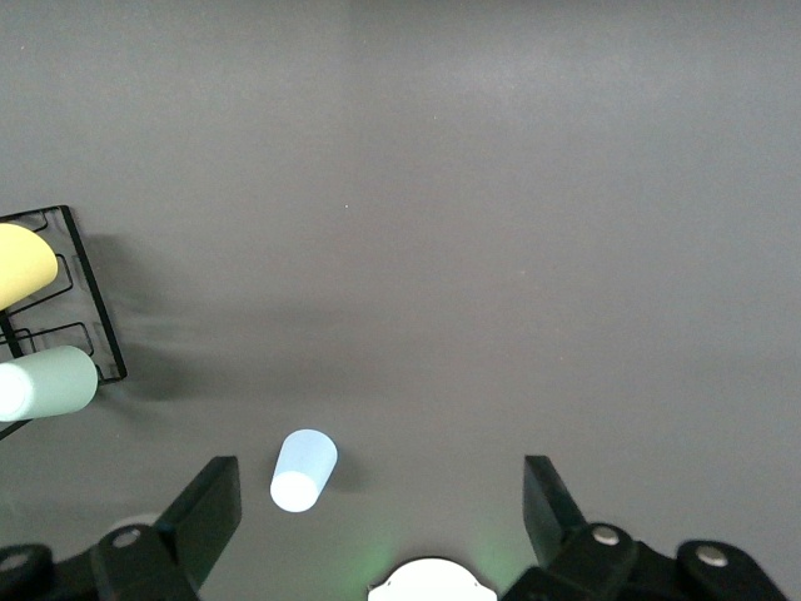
The true width of the blue cup at <304, 468> is 67 mm.
The distance from the holder at <89, 301> to the blue cup at <304, 468> is 344 mm.
